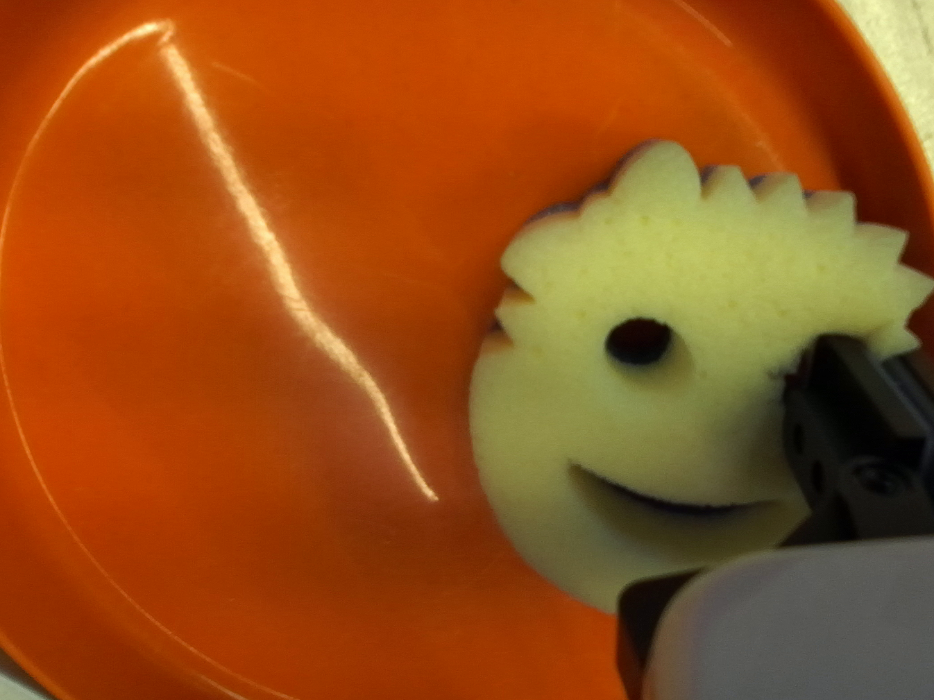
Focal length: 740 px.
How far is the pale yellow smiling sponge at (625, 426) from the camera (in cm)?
16.1
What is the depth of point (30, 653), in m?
0.19
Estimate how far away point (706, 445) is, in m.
0.16
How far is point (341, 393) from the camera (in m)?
0.19
